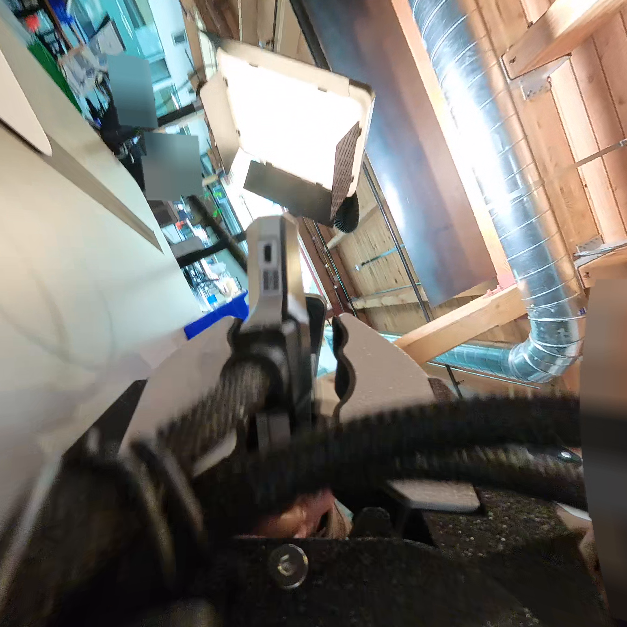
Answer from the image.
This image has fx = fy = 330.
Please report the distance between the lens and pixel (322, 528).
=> 0.252 meters
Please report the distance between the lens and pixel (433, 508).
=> 0.060 meters
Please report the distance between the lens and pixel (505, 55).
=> 1.981 meters
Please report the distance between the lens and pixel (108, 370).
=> 0.180 meters
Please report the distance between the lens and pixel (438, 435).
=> 0.066 meters
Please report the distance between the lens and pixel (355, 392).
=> 0.088 meters
